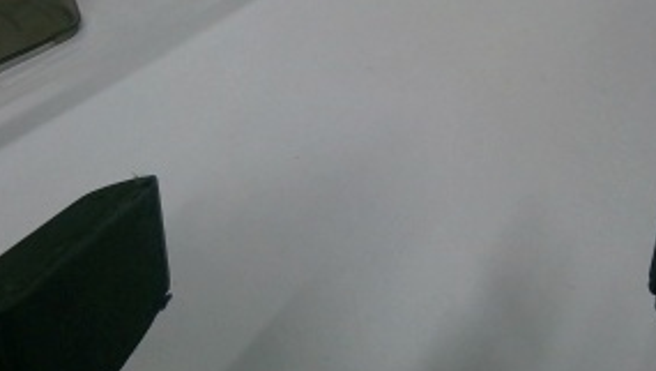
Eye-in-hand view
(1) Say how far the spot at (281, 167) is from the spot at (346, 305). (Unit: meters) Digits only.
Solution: 0.049
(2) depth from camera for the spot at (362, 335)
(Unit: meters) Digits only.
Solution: 0.130
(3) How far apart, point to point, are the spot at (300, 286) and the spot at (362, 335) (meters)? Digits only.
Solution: 0.021
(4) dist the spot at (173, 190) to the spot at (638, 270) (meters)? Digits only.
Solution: 0.141
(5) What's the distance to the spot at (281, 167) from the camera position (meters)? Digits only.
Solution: 0.160
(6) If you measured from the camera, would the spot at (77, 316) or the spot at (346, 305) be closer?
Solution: spot at (77, 316)
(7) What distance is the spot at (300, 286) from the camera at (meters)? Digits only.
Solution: 0.136
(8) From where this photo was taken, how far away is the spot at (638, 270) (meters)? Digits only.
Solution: 0.145
